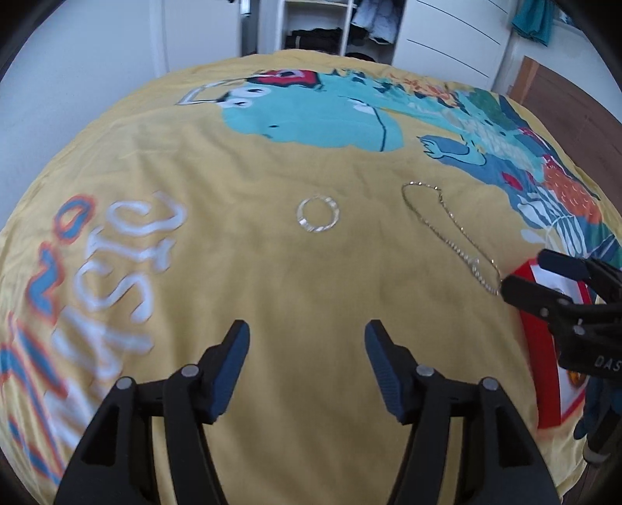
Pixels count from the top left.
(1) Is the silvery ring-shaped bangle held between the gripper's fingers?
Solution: No, it isn't.
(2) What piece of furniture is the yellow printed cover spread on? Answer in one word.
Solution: Bed
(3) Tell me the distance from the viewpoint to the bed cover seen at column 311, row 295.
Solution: 19.2 cm
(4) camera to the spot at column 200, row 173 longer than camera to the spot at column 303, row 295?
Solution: Yes
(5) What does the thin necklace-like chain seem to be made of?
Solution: It seems to be made of silver-coloured metal.
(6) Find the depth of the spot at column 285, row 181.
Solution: 25.6 cm
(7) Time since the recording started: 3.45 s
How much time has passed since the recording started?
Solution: 3.45 s have passed since the recording started.
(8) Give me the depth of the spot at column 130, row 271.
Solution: 17.5 cm
